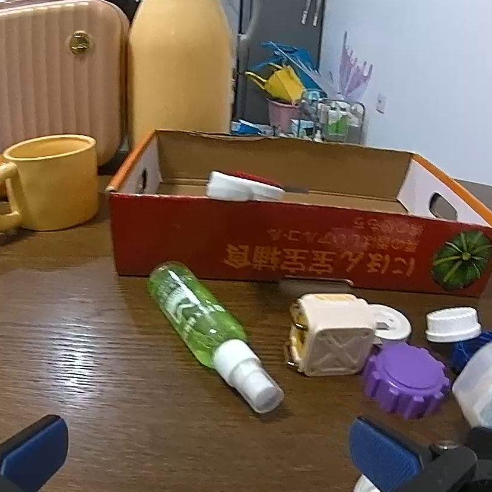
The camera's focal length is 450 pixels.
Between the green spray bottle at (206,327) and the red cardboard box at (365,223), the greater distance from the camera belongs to the red cardboard box.
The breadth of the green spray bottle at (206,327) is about 31 mm.
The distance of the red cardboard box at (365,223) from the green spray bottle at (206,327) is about 148 mm.
